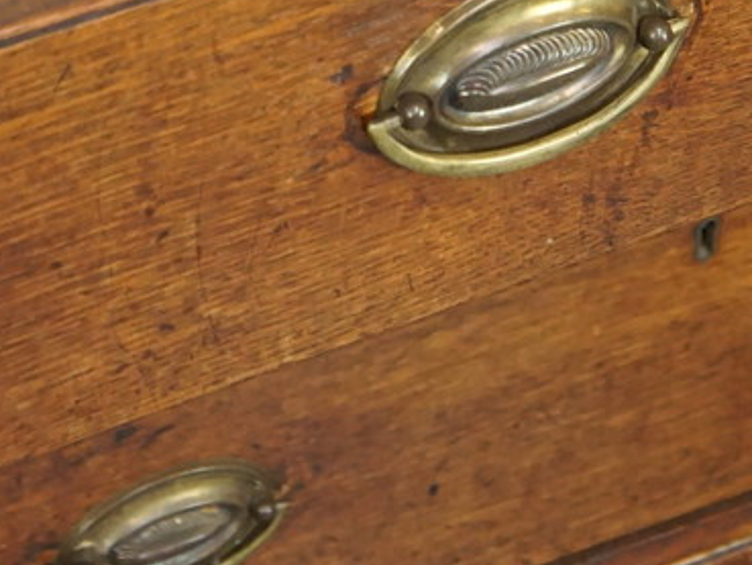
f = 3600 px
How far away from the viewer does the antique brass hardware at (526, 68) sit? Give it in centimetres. It's 95.7 cm away.
